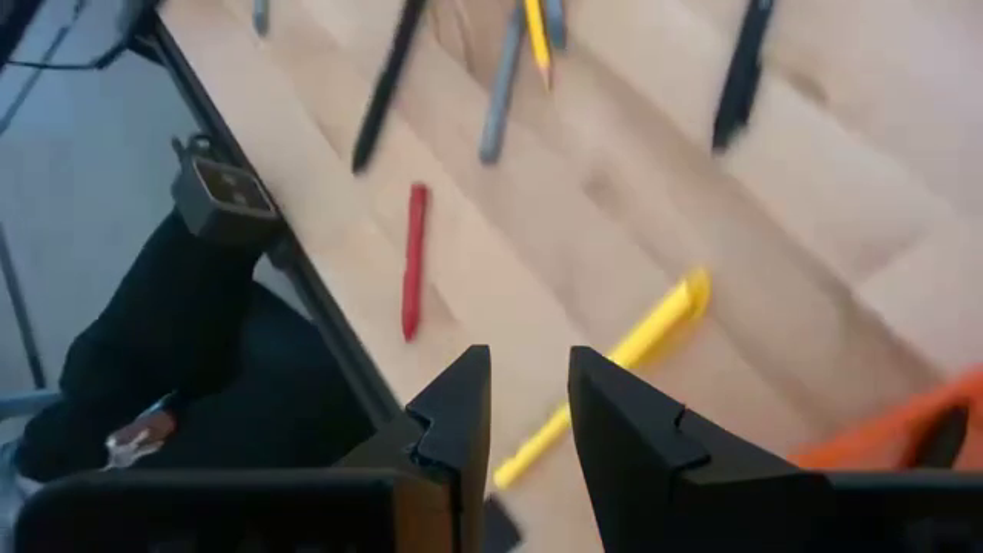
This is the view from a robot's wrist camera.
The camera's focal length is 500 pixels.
Which way would a fan aimed from the yellow pencil seen at 681,307 at the red crayon seen at 418,194 push the air, right or left as seen by the camera?
1. left
2. right

1.

If you swept your gaze across the photo from one side edge to the other, which edge, right or left, should you start from to reach the yellow pencil seen at 681,307 as early as possible?
1. left
2. right

2.

Which way would a fan aimed from the black pen seen at 745,62 at the red crayon seen at 418,194 push the air, left or right as seen by the camera?
1. right
2. left

2.

